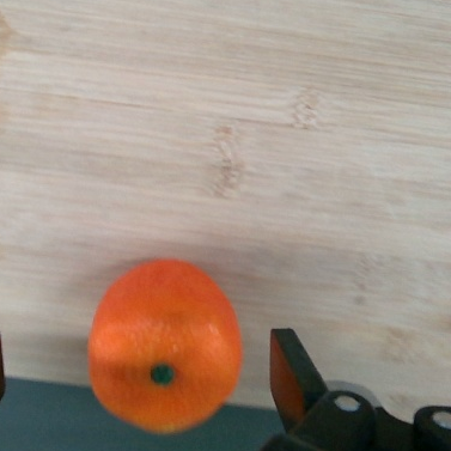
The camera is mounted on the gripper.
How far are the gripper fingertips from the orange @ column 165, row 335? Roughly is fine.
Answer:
My estimate: 2 centimeters.
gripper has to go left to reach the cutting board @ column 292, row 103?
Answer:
No.
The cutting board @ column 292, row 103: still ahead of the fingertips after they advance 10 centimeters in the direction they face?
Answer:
No.
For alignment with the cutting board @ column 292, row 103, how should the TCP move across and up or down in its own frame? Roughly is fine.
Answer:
The gripper should go 7 centimeters right and 10 centimeters up.
